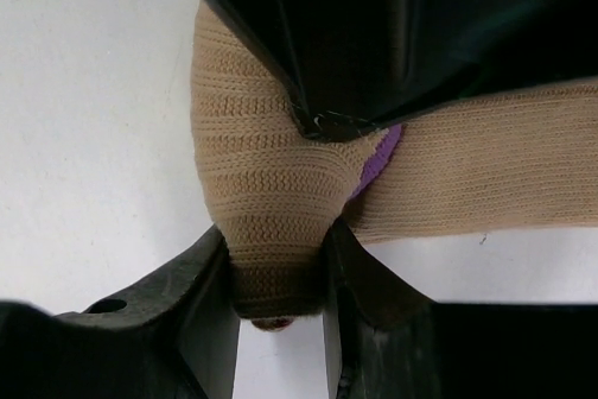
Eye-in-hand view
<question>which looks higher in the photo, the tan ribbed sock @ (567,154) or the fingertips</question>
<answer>the tan ribbed sock @ (567,154)</answer>
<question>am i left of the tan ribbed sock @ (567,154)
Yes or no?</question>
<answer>yes</answer>
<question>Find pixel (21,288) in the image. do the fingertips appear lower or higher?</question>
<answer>higher</answer>
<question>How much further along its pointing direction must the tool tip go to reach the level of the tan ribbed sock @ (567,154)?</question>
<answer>about 0.006 m</answer>
